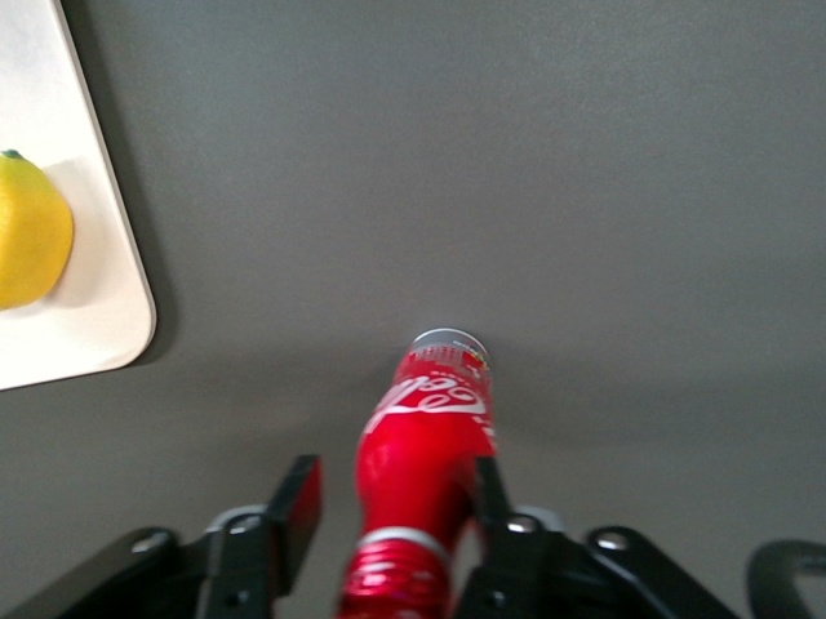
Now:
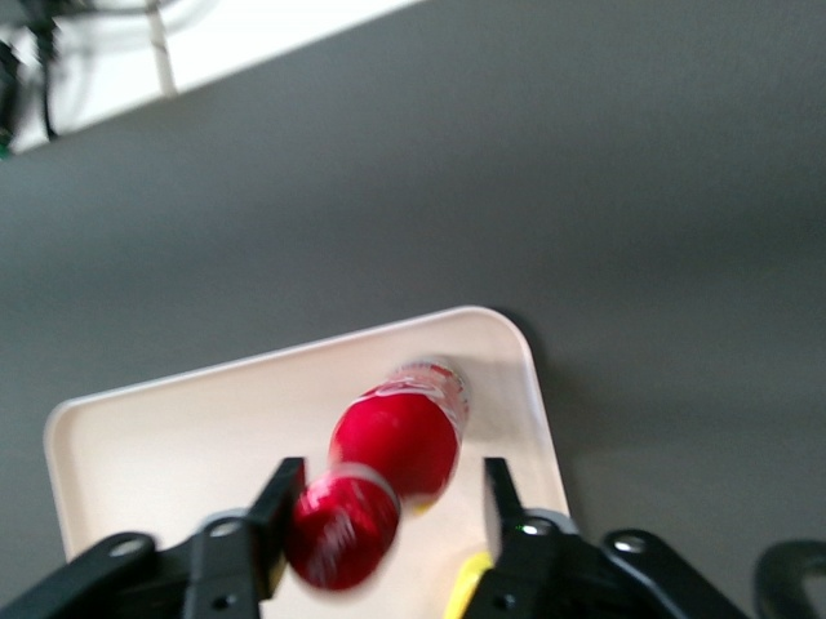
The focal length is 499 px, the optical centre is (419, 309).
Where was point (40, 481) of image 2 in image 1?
out of view
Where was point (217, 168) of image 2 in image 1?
out of view
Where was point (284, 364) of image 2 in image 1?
out of view
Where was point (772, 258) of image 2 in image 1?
out of view
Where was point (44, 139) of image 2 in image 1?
out of view
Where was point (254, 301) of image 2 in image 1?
out of view
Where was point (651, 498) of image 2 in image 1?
[179, 105]
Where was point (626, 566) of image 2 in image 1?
on the gripper
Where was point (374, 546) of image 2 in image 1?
moved
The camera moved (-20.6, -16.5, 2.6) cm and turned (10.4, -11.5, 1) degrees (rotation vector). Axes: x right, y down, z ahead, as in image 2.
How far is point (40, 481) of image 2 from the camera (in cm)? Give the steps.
In image 1: out of view, so can't triangulate
Depth ≈ 39.9 cm
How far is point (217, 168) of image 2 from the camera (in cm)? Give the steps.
In image 1: out of view, so can't triangulate
Depth ≈ 34.9 cm
